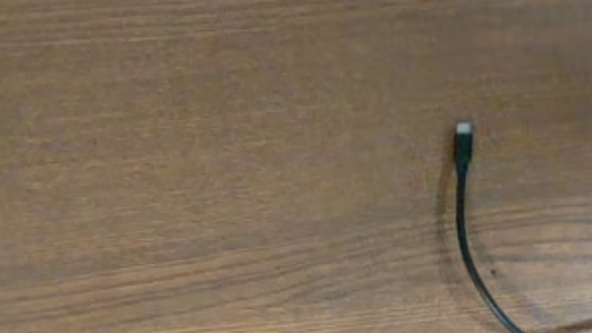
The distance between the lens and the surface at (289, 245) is 38.4 centimetres.
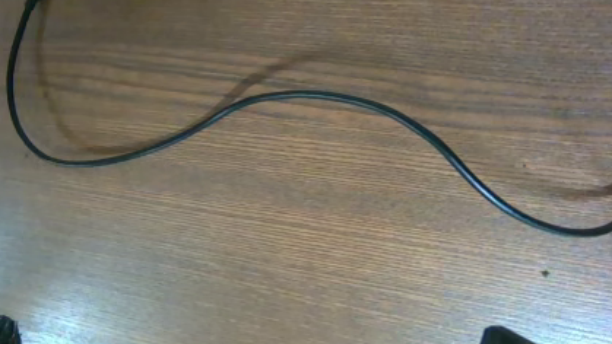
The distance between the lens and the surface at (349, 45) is 29.1 centimetres.
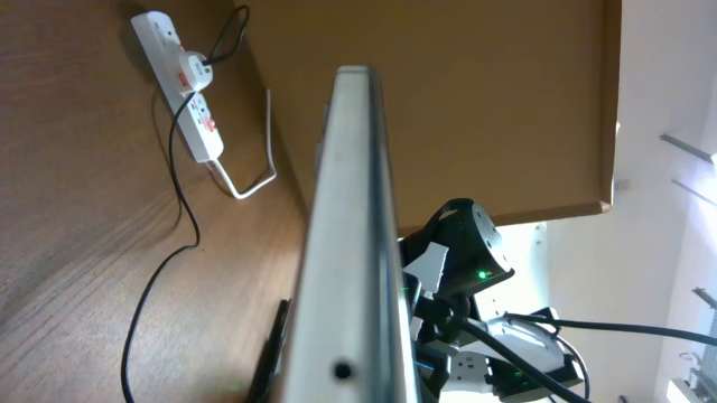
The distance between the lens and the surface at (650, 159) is 241.1 centimetres.
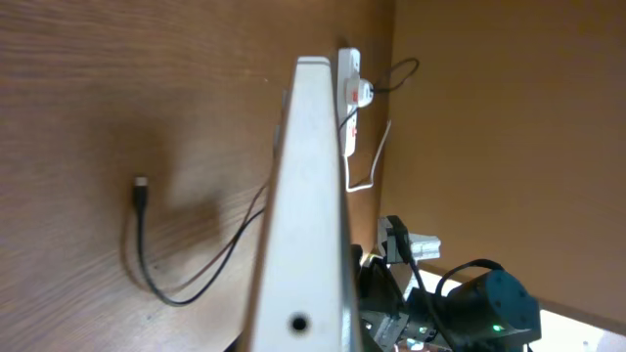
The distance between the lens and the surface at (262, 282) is 6.5 centimetres.
